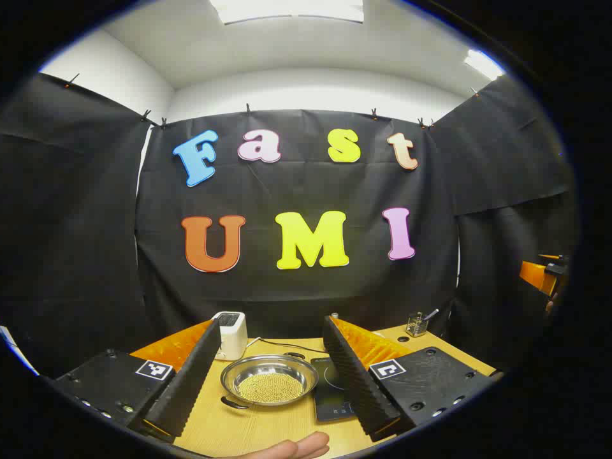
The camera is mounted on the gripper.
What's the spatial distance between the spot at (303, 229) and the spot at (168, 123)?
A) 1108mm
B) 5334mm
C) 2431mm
A)
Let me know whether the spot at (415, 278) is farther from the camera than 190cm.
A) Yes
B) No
B)
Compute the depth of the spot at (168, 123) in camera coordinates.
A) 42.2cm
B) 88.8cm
B)
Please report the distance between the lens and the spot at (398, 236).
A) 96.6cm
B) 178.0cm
A)
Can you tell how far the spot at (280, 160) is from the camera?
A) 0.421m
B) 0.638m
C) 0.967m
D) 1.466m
C)
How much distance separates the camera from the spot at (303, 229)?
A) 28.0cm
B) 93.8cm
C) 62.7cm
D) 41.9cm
B)
